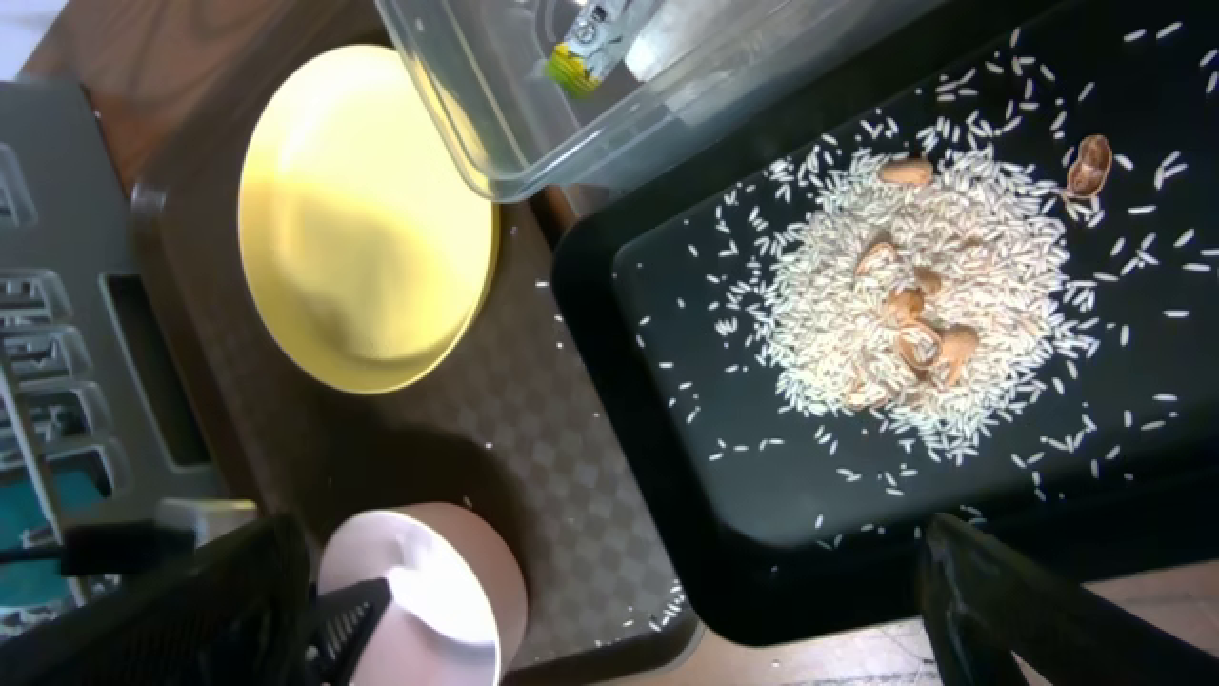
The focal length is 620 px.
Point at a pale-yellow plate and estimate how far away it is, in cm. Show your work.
Pixel: (366, 225)
Opposite edges: (273, 97), (439, 362)
Size in pixels = sqrt((439 - 273)^2 + (362 - 97)^2) = 313 px
True size ≈ 17.9 cm
Distance from the camera = focal length * true size / size in pixels = 620 * 17.9 / 313 = 35.5 cm
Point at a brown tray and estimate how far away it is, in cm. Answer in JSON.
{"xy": [492, 435], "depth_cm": 33.2}
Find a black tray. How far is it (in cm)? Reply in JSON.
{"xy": [781, 589], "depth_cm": 26.9}
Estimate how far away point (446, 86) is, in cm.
21.3
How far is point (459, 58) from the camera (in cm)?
24.3
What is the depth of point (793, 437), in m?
0.265
